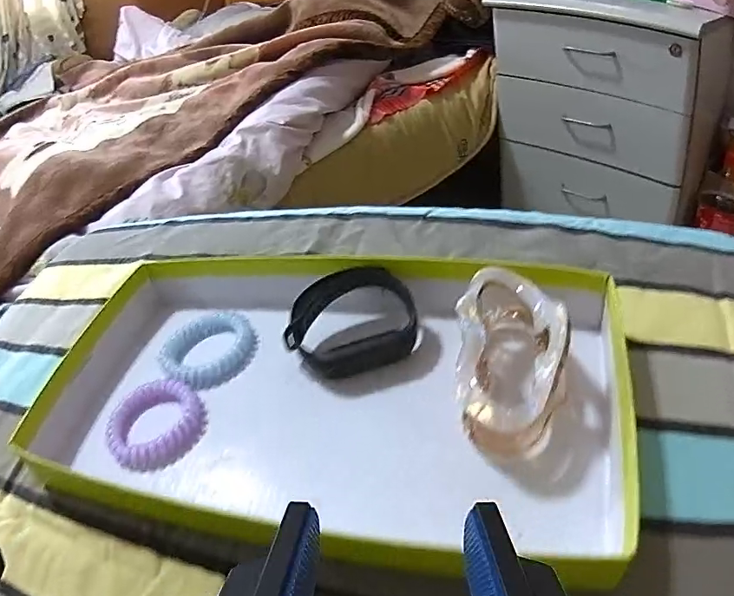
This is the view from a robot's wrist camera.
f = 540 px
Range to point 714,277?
11.2in
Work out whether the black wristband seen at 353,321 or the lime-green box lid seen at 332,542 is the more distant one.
the black wristband
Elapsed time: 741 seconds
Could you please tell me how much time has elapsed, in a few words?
741 seconds
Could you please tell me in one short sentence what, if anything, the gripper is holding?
The gripper doesn't appear to be holding anything.
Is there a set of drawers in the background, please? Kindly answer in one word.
Yes
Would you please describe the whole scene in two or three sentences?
A shallow white tray with lime-green edges rests on a striped cloth, holding two spiral hair ties, a black wristband and a clear, wavy-edged object with a peach tint. Behind it are a bed with rumpled blankets and a pale drawer unit. Two gripper fingers reach in from the bottom of the view.
